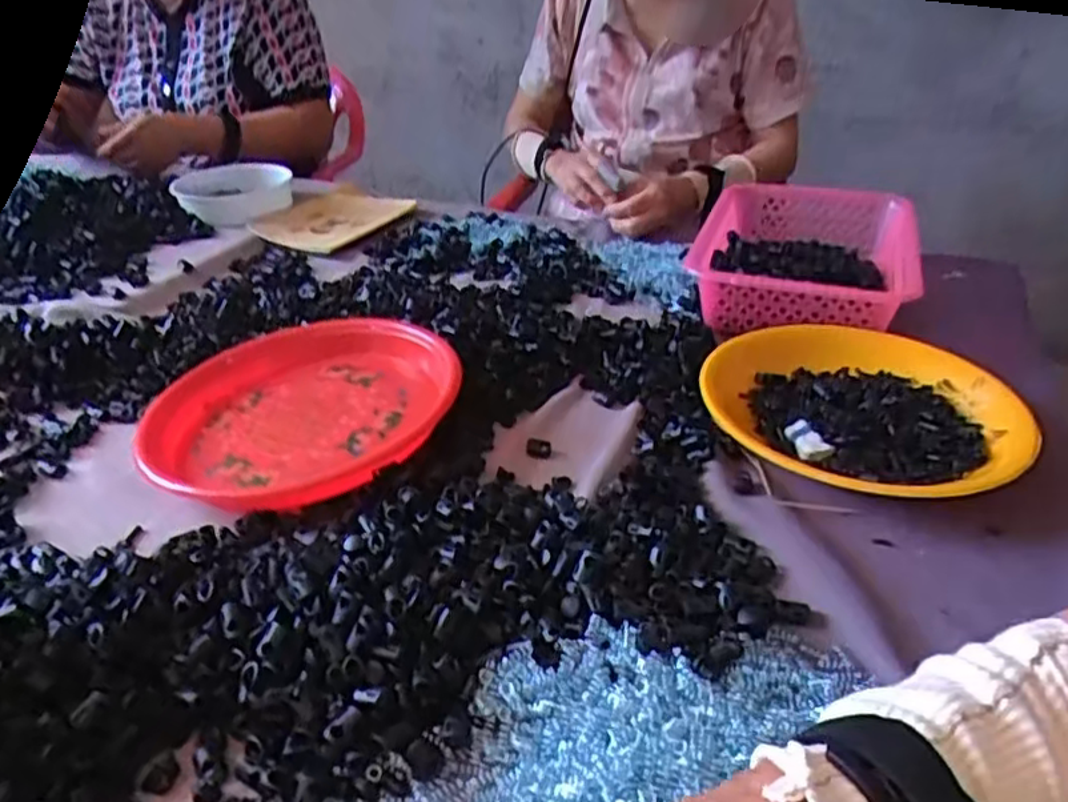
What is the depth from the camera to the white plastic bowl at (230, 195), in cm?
108.3
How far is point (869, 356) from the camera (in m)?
0.599
